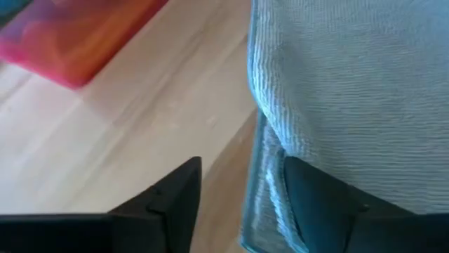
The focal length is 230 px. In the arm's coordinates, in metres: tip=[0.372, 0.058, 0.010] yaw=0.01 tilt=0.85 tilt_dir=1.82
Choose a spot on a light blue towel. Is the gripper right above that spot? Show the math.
Light blue towel: pixel (348, 57)
Going straight down, the gripper lands at: (252, 176)
Gap right in the image ≈ 0.063 m
Gap up in the image ≈ 0.068 m
Image right, in the arm's axes = (cos(yaw), sin(yaw)) = (cos(0.01), sin(0.01)) = (1.000, 0.010)
Image up, in the arm's axes = (-sin(yaw), cos(yaw)) = (-0.010, 1.000)
Move = gap right * image right + gap up * image up = 0.063 * (1.000, 0.010) + 0.068 * (-0.010, 1.000) = (0.062, 0.069) m
Target = tip + move = (0.372, 0.058) + (0.062, 0.069) = (0.434, 0.127) m
Distance to move = sqrt(0.062^2 + 0.069^2) = 0.093 m
Lined up (within 0.02 m)? 0.093 >= 0.02, so no
